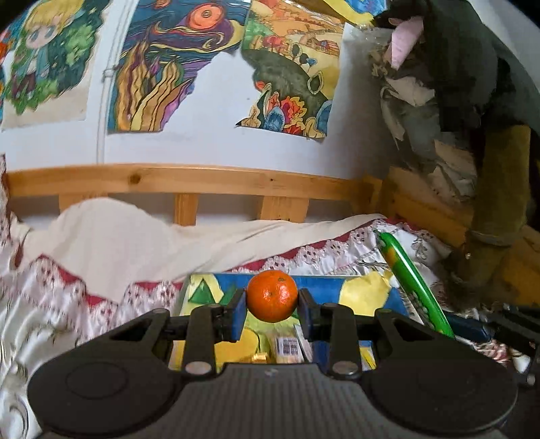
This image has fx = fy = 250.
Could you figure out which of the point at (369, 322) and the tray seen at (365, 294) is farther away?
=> The tray seen at (365, 294).
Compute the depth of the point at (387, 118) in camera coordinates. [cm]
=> 56.5 cm.
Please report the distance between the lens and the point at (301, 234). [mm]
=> 528 mm.
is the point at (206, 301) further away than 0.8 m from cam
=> Nope.
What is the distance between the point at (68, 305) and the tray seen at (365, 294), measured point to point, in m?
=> 0.481 m.
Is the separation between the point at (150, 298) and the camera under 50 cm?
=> Yep.
